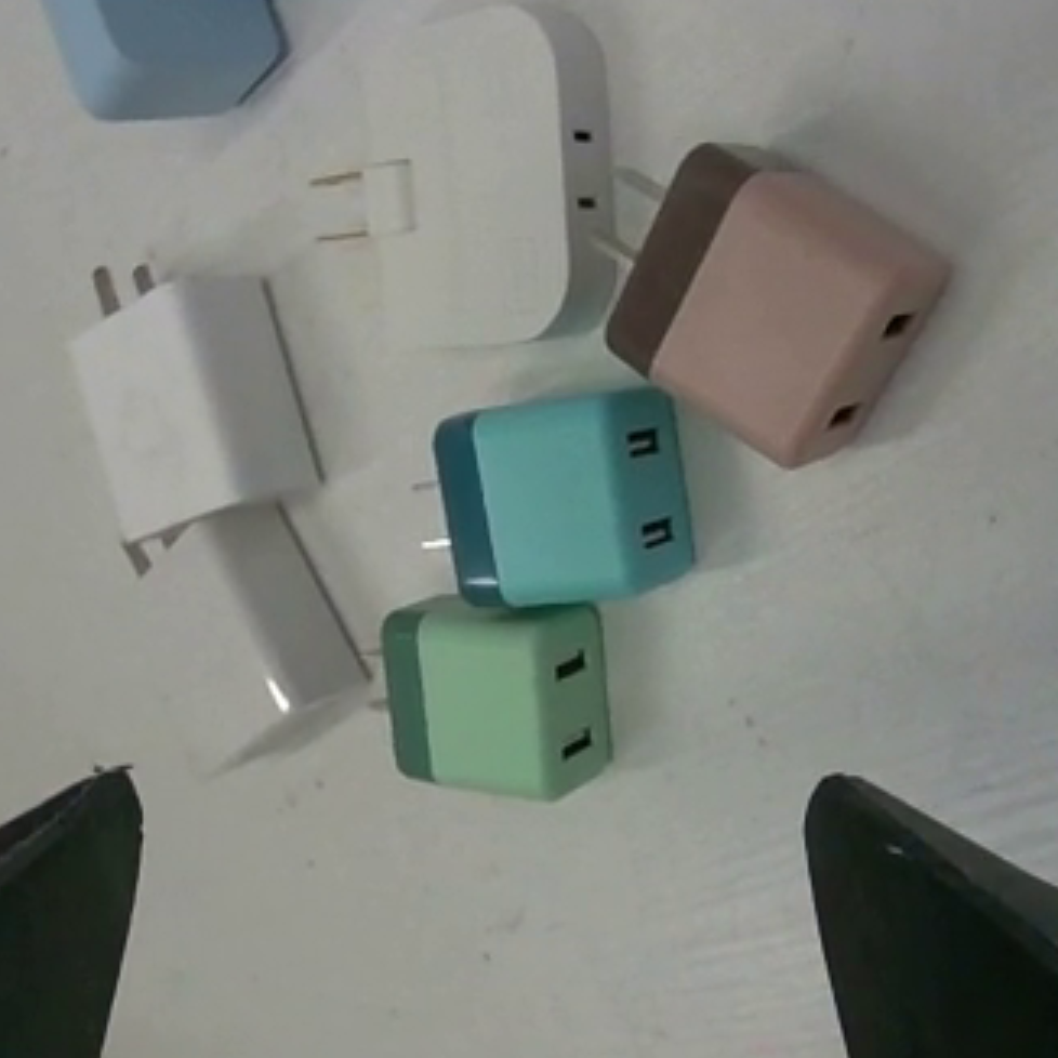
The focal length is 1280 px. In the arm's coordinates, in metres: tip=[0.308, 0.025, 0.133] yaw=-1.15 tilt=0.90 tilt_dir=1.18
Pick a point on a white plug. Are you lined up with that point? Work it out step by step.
White plug: at (491, 206)
Going straight down, the gripper lands at: (903, 611)
Error right in the picture ≈ -0.083 m
Error up in the picture ≈ 0.074 m
Picture right, in the arm's axes = (cos(yaw), sin(yaw)) = (cos(-1.15), sin(-1.15)) = (0.408, -0.913)
Picture up, in the arm's axes = (-sin(yaw), cos(yaw)) = (0.913, 0.408)
Move = error right × picture right + error up × picture up = -0.083 × (0.408, -0.913) + 0.074 × (0.913, 0.408) = (0.034, 0.106) m
Goal = tip + move = (0.308, 0.025) + (0.034, 0.106) = (0.342, 0.131) m
Distance to move = √(0.034² + 0.106²) = 0.111 m
Lined up (within 0.02 m)? 0.111 ≥ 0.02, so no
